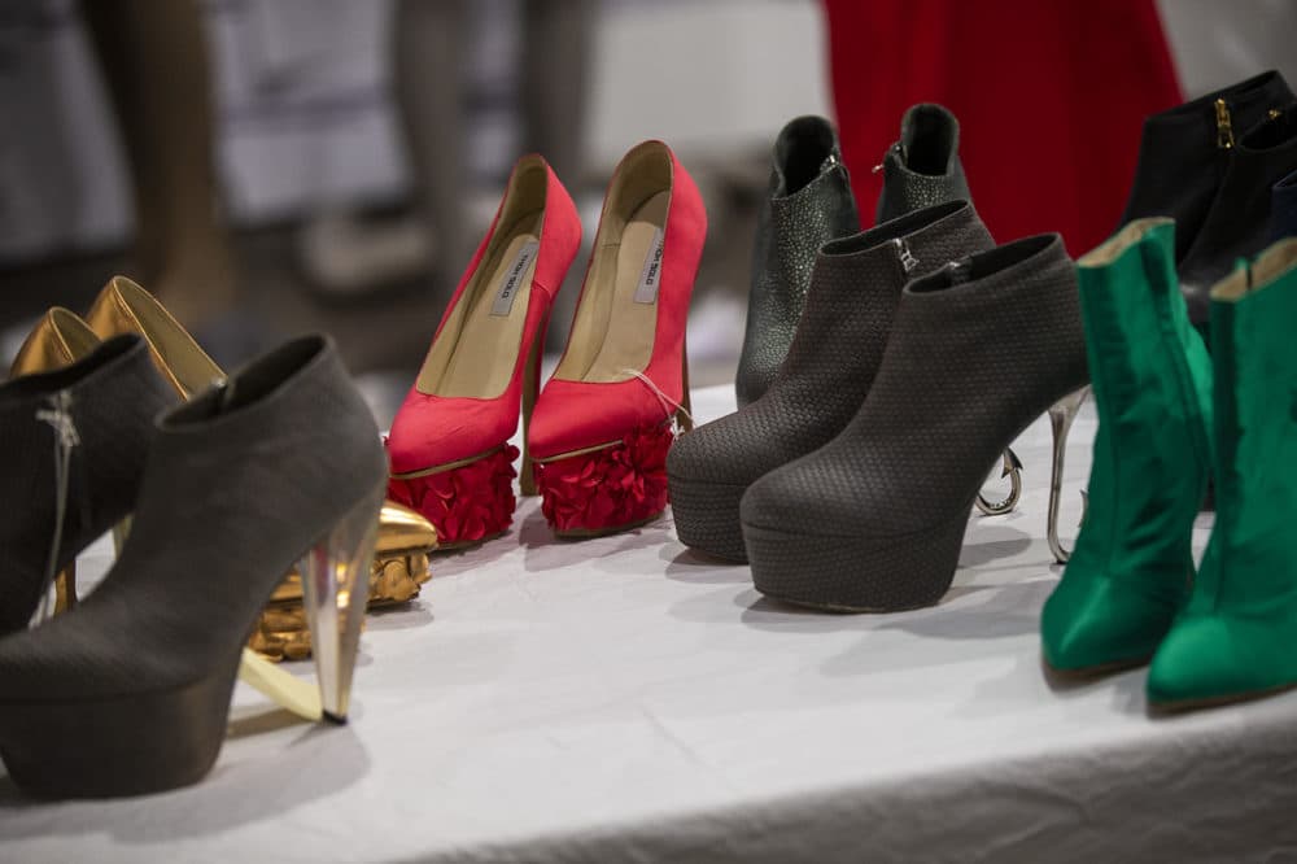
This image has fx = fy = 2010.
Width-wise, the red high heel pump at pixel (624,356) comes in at 73 millimetres.
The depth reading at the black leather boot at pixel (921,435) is 1003 millimetres.
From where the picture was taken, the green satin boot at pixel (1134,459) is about 935 millimetres away.
